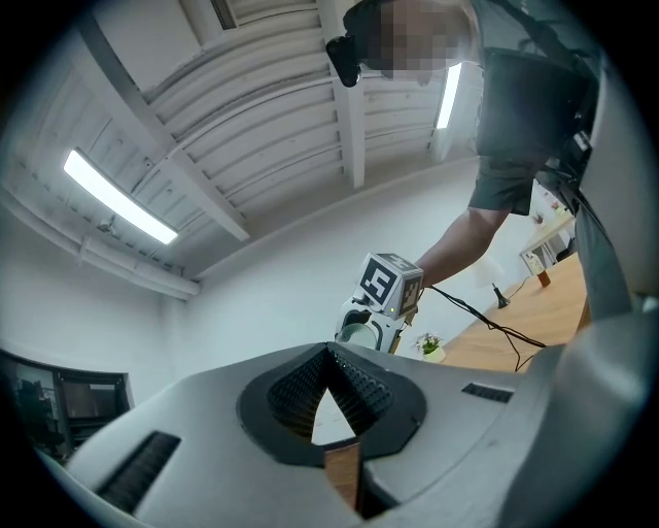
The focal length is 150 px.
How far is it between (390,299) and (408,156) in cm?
265.2

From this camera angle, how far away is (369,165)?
1914 mm

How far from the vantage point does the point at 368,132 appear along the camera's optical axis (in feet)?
4.855

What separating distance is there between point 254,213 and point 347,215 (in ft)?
3.915

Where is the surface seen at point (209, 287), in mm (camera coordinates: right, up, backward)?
(-1742, -379, -1956)

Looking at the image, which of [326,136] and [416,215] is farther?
[416,215]

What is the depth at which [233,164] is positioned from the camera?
125.8cm

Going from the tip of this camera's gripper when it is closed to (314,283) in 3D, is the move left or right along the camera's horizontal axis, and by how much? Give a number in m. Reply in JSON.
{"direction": "left", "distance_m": 0.159}

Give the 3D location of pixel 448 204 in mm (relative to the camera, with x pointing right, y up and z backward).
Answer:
(1608, 759, -1715)

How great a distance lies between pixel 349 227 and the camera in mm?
1863

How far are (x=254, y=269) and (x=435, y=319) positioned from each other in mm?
2156

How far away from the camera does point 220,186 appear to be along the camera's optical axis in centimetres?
137.0

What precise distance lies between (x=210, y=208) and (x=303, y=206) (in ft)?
3.496

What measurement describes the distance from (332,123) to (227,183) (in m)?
1.257

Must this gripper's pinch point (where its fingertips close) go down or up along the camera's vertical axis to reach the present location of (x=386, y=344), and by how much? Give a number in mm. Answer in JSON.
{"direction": "down", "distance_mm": 118}

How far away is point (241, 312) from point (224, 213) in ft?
3.889

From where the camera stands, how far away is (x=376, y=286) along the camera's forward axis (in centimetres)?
28.1

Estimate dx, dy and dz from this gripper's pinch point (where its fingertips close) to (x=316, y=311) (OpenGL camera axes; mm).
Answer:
(-130, -483, -1495)

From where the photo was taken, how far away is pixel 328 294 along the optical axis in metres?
1.647

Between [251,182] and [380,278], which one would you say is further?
[251,182]

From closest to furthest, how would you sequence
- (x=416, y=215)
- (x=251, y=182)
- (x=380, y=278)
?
(x=380, y=278) → (x=251, y=182) → (x=416, y=215)

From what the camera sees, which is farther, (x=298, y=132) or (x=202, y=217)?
(x=202, y=217)

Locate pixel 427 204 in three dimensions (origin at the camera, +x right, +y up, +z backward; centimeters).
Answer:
(130.1, 74.1, -176.8)

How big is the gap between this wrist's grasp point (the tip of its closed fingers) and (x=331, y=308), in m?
1.544

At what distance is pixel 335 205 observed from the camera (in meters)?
1.898

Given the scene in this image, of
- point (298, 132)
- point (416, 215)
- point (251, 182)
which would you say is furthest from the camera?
point (416, 215)

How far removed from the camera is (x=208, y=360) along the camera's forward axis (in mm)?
1560
